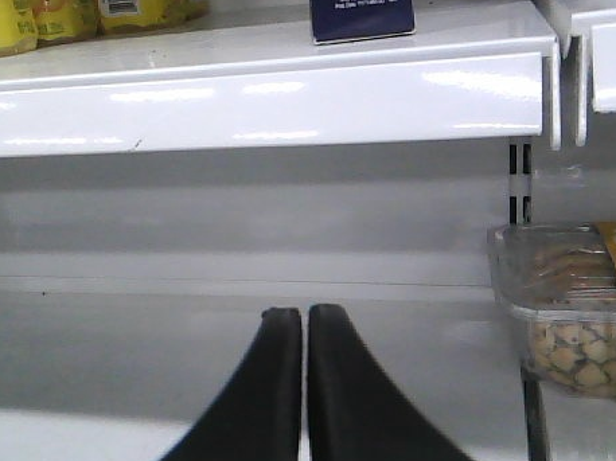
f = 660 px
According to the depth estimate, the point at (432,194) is 61.7 centimeters from the camera.
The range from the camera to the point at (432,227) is 63.1 centimeters.
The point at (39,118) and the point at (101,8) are 24.1 centimeters apart.
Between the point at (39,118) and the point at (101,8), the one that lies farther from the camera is the point at (101,8).
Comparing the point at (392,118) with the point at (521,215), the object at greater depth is the point at (521,215).
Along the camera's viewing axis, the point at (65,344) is 67.6 centimeters out.
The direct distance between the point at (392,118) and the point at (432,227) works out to 40.3 centimeters.
